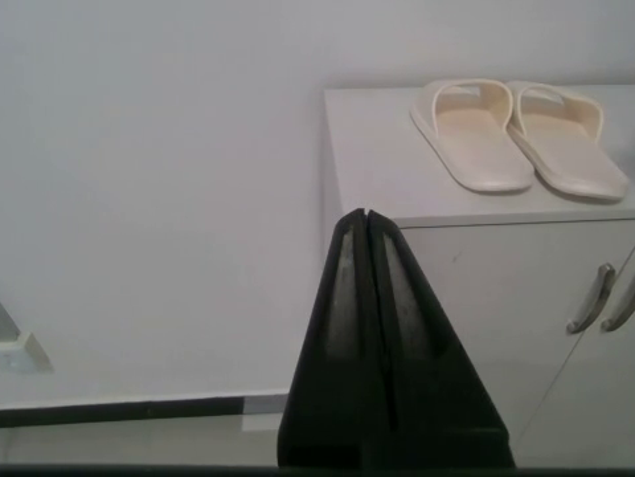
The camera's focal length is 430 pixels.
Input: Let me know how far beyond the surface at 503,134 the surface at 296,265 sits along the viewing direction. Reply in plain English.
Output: Something like 0.286 m.
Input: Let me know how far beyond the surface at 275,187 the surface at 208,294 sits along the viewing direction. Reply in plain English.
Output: Something like 0.106 m.
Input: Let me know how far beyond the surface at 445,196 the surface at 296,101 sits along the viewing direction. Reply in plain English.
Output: Something like 0.198 m.
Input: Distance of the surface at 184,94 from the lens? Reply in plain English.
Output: 0.507 m from the camera.
